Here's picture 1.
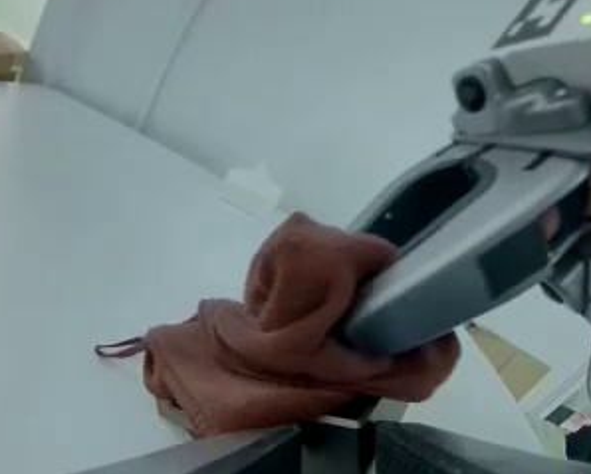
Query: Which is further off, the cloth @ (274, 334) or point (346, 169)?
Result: Point (346, 169)
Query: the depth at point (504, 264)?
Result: 9.7 cm
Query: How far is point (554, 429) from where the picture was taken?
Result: 88.7 cm
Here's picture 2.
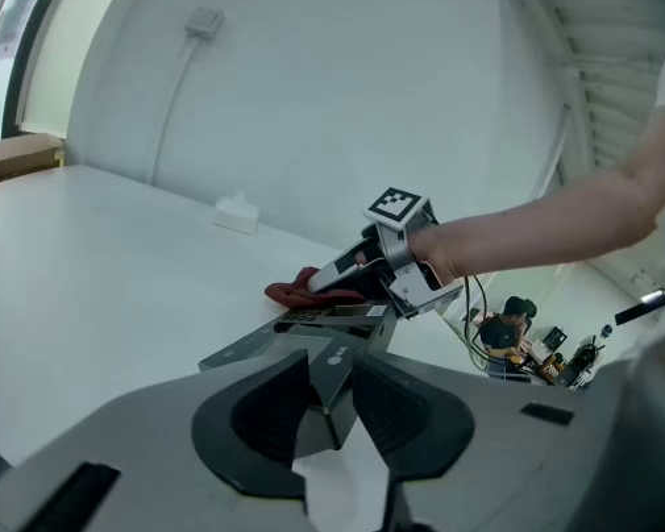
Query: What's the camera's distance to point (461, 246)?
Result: 20.3 cm
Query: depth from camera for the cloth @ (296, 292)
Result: 25.3 cm
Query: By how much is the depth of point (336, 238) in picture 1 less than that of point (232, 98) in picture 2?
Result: 29.1 cm
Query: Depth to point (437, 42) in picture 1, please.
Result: 56.2 cm
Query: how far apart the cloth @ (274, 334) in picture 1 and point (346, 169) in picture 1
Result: 60.1 cm
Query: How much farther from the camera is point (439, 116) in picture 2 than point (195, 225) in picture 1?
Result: 18.8 cm
